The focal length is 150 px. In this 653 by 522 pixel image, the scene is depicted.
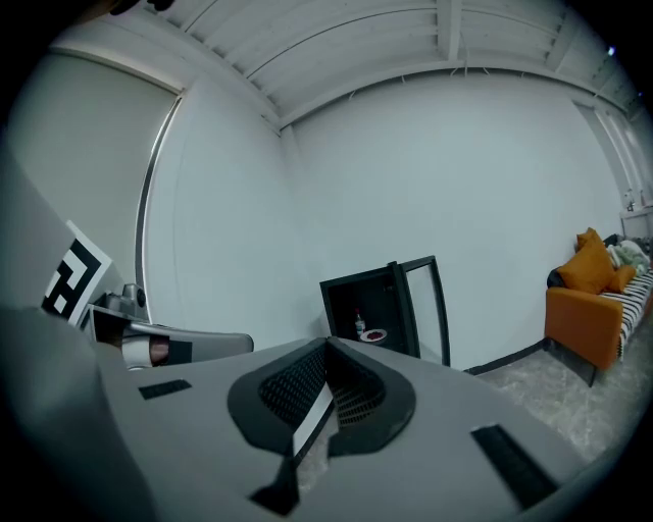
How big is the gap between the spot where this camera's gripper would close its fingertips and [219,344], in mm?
105

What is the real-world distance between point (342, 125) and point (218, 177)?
3.934 feet

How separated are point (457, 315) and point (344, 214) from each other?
3.486 feet

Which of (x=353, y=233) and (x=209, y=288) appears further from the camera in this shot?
(x=353, y=233)

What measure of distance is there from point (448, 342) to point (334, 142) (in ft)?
5.719

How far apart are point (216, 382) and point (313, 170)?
148.0 centimetres

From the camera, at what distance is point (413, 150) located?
93.0 cm

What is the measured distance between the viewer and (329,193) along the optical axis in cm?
118.1

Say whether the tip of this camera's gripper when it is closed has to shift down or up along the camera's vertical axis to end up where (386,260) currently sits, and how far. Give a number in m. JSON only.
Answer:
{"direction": "up", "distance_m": 0.068}

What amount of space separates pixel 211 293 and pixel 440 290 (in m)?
1.123

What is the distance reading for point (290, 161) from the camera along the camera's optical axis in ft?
4.261

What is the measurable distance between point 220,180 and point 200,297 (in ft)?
1.991

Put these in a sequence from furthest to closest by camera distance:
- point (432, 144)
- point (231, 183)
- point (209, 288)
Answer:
point (432, 144), point (231, 183), point (209, 288)

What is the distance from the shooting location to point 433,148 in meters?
0.872

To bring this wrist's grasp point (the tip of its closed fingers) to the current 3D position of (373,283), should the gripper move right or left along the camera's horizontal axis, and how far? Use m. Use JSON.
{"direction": "right", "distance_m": 0.300}

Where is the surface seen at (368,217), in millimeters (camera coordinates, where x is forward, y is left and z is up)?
(1058, -297, 323)

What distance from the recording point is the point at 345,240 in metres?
1.119

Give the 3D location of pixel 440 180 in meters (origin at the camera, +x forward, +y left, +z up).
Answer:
(0.865, -0.790, 0.574)

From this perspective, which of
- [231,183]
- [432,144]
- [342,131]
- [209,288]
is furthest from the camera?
[342,131]

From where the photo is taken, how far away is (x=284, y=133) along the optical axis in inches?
52.70

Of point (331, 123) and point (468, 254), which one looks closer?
point (468, 254)

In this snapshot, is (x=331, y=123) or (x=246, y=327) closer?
(x=246, y=327)

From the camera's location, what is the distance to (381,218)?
1.024 meters

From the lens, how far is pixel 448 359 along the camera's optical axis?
691mm

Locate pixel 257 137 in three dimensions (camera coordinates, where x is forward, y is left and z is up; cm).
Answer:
(102.1, 58.4, 105.6)

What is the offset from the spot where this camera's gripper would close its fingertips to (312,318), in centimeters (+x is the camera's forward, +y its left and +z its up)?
(100.5, 10.1, -36.4)

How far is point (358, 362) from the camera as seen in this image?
7.1 centimetres
